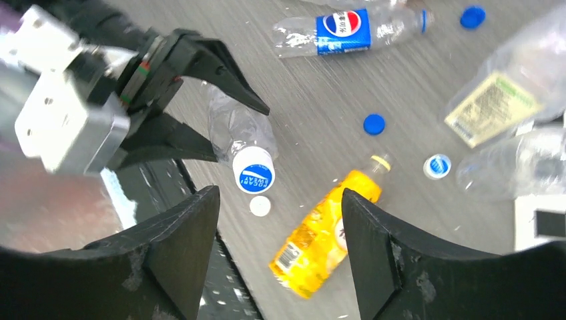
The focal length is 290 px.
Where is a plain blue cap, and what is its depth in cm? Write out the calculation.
Position in the image: (374, 123)
Edge pixels: (363, 124), (385, 124)
Apparent span = 385 − 363 = 22 px
Physical span ≈ 3.1 cm
Distance from the camera = focal length × physical span ÷ apparent span = 290 × 3.1 ÷ 22 = 40.9 cm
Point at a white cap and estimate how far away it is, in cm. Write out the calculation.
Position in the image: (252, 165)
Edge pixels: (248, 146), (258, 193)
Apparent span = √((258 − 248)² + (193 − 146)²) = 48 px
Physical span ≈ 3.6 cm
Distance from the camera = focal length × physical span ÷ apparent span = 290 × 3.6 ÷ 48 = 21.8 cm
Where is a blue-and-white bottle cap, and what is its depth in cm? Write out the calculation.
Position in the image: (437, 167)
Edge pixels: (425, 173), (449, 160)
Apparent span = √((449 − 425)² + (173 − 160)²) = 27 px
Physical span ≈ 3.6 cm
Distance from the camera = focal length × physical span ÷ apparent span = 290 × 3.6 ÷ 27 = 38.7 cm
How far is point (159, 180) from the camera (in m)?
0.47
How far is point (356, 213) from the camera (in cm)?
11.4
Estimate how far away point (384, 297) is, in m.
0.08
